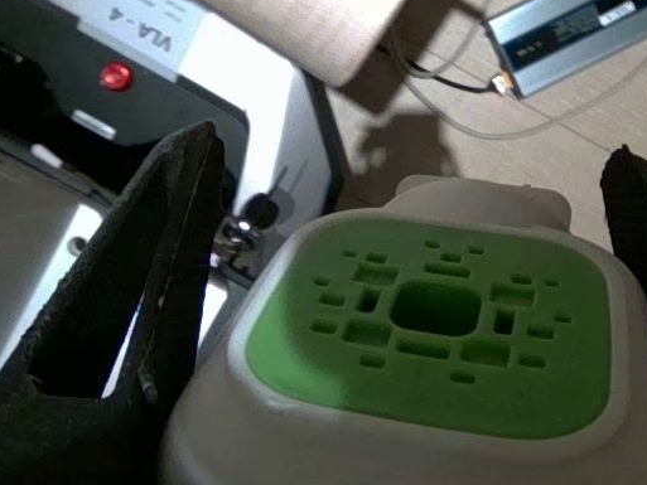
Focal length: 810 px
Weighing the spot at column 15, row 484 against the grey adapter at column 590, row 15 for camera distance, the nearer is the spot at column 15, row 484.
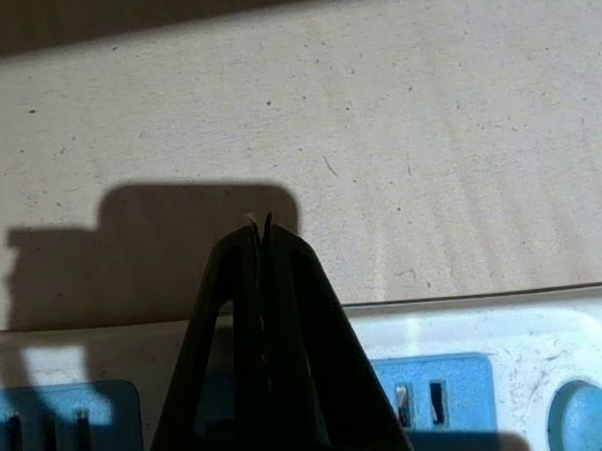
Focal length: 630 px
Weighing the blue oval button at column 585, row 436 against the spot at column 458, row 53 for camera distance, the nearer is the blue oval button at column 585, row 436.
